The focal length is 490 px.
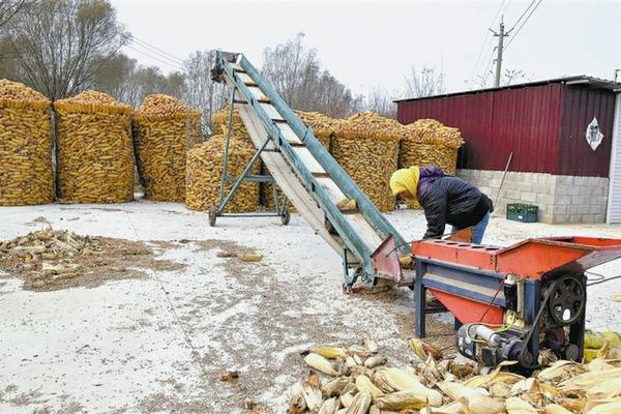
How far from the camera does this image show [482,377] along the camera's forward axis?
2.87 metres

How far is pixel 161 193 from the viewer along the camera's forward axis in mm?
12078

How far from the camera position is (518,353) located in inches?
114

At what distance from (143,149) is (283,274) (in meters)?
7.28

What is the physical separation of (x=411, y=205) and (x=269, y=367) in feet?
34.1

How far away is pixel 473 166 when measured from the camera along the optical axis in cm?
1407

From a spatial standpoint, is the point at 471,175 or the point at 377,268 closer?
the point at 377,268

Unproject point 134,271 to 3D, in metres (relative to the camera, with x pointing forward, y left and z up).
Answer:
(5.74, 2.05, -0.75)

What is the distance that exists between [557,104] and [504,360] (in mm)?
10438

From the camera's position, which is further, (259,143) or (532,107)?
(532,107)

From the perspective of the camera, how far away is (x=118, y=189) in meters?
11.2

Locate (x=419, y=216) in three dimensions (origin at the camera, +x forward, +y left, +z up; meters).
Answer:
(11.86, -2.62, -0.24)

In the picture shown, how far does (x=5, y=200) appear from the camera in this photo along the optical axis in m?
9.99

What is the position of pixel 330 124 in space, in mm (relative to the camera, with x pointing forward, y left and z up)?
(11734, -479, 1952)

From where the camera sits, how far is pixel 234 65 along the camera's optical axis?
29.0ft

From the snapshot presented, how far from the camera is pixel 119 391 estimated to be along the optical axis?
305cm

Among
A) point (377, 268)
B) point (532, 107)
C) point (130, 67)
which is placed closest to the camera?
point (377, 268)

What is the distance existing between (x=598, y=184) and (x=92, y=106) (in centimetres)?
1226

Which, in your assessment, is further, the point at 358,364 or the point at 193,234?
the point at 193,234

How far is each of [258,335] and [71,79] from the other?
2293 cm

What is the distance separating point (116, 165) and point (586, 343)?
10.0 m

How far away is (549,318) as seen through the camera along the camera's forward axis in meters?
3.03

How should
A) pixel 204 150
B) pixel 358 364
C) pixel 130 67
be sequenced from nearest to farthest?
pixel 358 364 < pixel 204 150 < pixel 130 67
